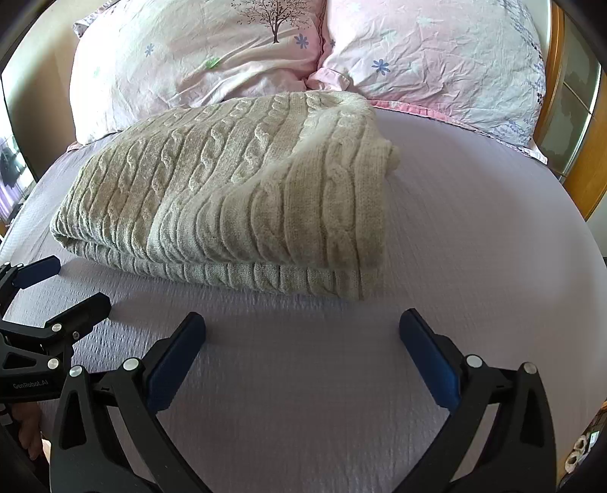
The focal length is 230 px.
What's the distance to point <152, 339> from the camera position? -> 0.102 m.
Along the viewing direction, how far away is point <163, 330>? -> 0.106 m.
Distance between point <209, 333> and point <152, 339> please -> 0.036 m.
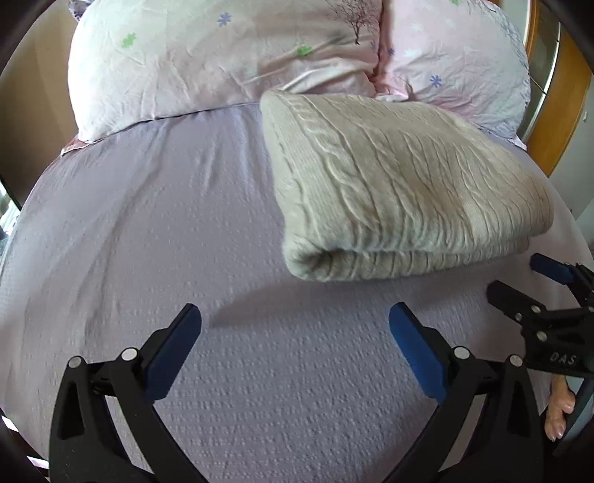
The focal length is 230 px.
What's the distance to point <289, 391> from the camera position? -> 0.094 m.
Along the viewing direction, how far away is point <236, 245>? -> 0.141 m.
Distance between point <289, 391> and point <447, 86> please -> 0.479 m.
